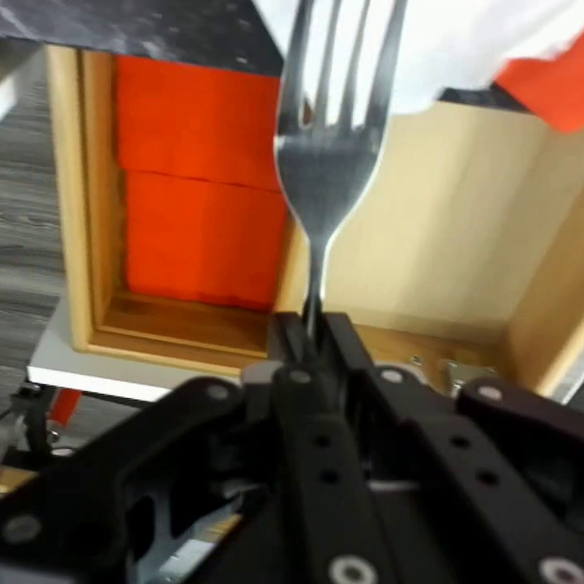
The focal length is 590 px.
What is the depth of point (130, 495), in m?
0.09
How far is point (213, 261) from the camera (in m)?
0.50
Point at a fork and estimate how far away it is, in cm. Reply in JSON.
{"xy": [326, 148], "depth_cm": 15.4}
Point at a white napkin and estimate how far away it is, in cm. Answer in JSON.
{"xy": [466, 35], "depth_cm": 24.0}
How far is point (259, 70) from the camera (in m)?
0.26
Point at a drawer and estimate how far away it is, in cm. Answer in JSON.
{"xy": [495, 242], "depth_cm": 47.4}
